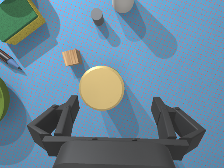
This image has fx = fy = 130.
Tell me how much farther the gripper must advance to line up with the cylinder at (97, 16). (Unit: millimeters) Around 152mm forward.
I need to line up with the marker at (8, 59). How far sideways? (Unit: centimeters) Best guess: 25.1cm left.
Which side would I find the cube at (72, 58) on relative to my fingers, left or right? Should be left.
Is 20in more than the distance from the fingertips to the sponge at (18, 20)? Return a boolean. True
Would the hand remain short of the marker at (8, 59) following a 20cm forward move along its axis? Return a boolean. False
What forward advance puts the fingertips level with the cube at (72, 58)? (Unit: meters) 0.123m or so.
